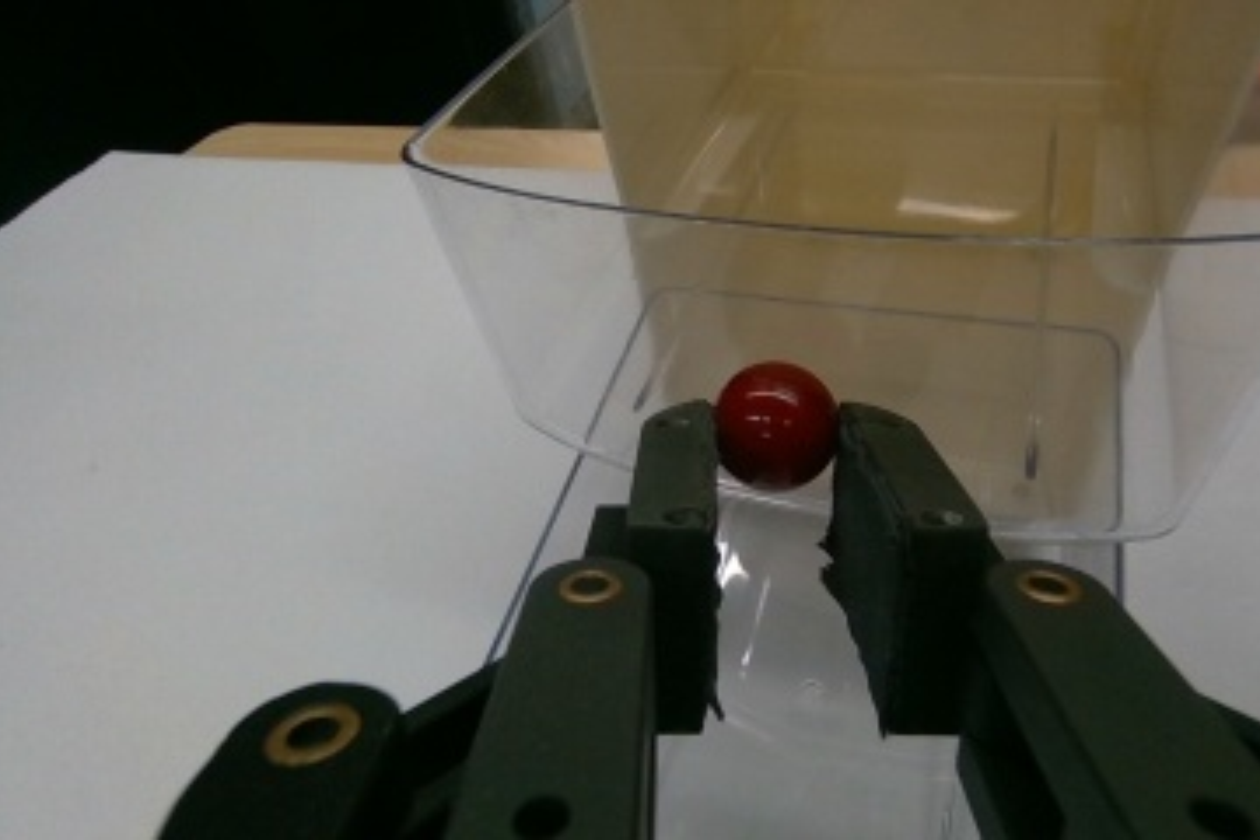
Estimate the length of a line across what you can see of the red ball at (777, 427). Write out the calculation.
Actual size ~ 1.9 cm
Edge pixels: (777, 362), (777, 491)
Apparent size = 491 - 362 = 129 px
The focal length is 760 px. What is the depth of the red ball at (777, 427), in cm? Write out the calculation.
Depth = focal length * actual size / apparent size = 760 * 1.9 / 129 = 11.2 cm
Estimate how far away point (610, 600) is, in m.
0.068
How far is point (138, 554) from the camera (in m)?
0.280
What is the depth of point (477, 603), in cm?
24.8
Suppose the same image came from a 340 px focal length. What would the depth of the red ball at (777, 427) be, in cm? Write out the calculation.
Depth = focal length * actual size / apparent size = 340 * 1.9 / 129 = 5.0 cm
